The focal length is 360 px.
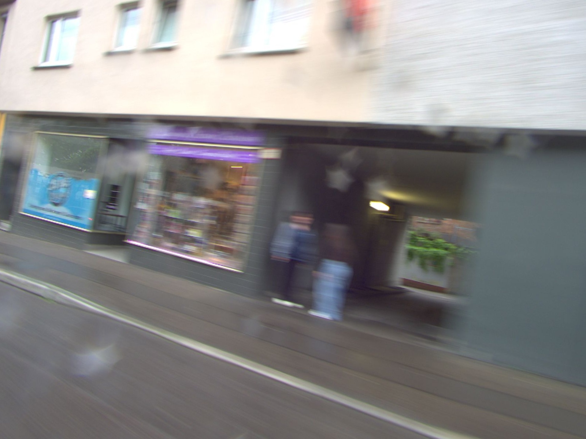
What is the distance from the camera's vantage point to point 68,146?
12095mm

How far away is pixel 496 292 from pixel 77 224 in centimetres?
970

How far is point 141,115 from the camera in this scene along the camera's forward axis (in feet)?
27.8

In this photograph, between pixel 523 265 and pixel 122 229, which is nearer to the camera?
pixel 523 265

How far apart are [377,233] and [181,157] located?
736 cm

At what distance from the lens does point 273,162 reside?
6916 mm

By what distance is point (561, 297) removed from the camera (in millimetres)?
4510

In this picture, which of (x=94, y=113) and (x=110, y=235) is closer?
(x=94, y=113)

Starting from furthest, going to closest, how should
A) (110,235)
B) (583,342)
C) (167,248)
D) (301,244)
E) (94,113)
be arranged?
(110,235), (94,113), (167,248), (301,244), (583,342)

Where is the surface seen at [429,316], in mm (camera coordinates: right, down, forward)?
(3677, 2521, 9508)

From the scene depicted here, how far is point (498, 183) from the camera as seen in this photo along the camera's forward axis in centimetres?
503

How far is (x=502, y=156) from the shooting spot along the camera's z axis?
5.05 m

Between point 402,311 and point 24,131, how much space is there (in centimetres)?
1218

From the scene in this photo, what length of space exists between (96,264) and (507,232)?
8.15 m

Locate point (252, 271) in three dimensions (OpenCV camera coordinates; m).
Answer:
(-0.75, 0.96, 6.87)

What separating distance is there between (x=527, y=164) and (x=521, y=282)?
61.8 inches

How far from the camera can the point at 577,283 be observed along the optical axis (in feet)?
14.6

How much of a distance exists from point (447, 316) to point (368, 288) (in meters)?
3.23

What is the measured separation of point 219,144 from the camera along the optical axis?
7599 mm

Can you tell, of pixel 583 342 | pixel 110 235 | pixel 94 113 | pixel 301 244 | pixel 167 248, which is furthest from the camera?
pixel 110 235

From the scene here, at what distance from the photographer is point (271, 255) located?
23.1 feet

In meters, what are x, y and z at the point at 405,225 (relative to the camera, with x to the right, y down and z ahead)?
(5.41, 0.28, 17.16)
